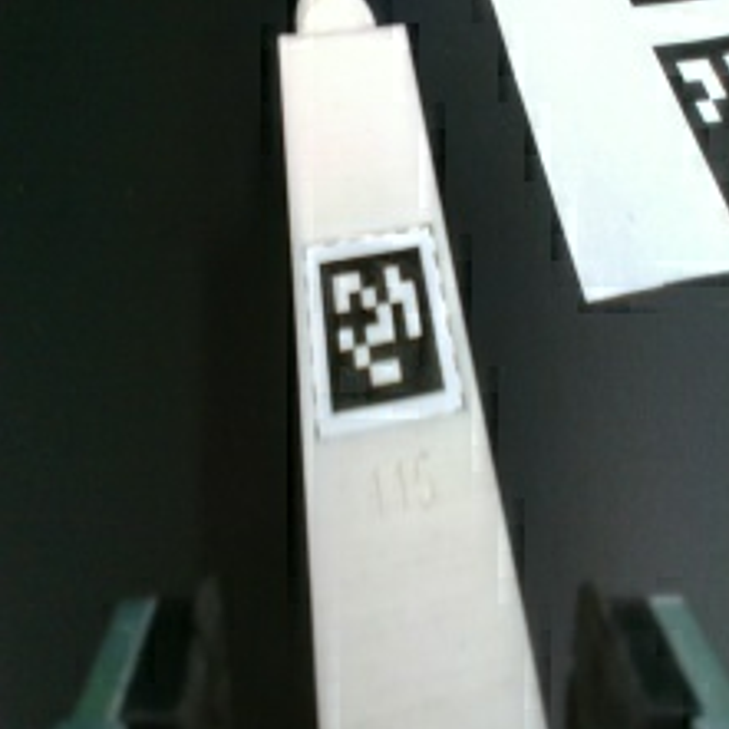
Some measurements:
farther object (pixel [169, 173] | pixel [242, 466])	pixel [169, 173]
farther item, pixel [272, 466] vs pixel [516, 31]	pixel [516, 31]
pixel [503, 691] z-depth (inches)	2.8
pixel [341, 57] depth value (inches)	4.8
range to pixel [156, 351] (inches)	5.0
